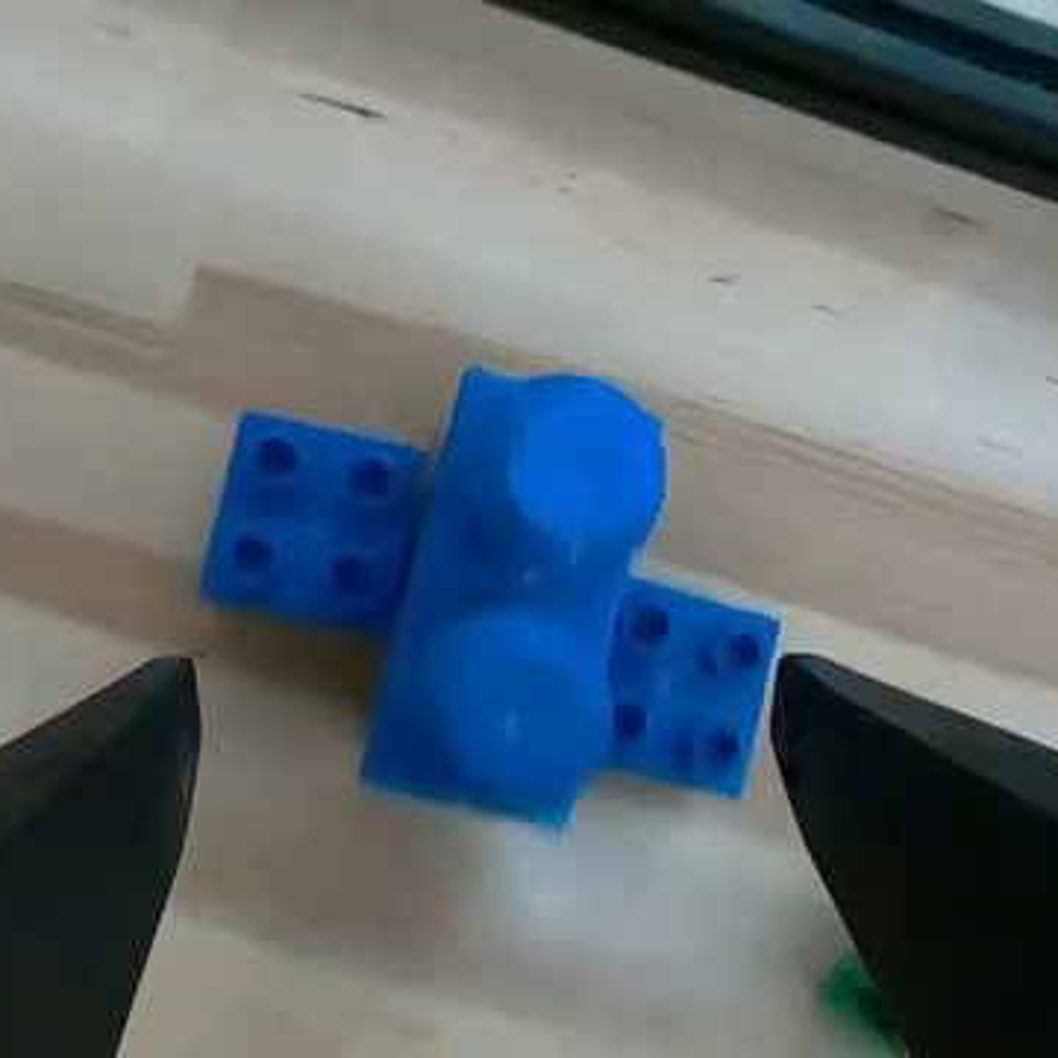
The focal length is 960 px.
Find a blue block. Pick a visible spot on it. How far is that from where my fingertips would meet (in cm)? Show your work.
Where the fingertips would meet: pixel (498, 696), depth ~ 10.9 cm
Blue block: pixel (318, 512), depth ~ 15.7 cm
Forward = object depth - fingertip depth = 15.7 - 10.9 = 4.8 cm
Right of the fingertips ~ -2.5 cm
Down from the fingertips ~ -2.2 cm
Distance = sqrt(forward**2 + right**2 + down**2) = sqrt(4.8**2 + (-2.5)**2 + (-2.2)**2) = 5.8 cm
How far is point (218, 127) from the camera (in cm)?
18.6
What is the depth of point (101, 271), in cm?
18.2
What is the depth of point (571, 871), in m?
0.18
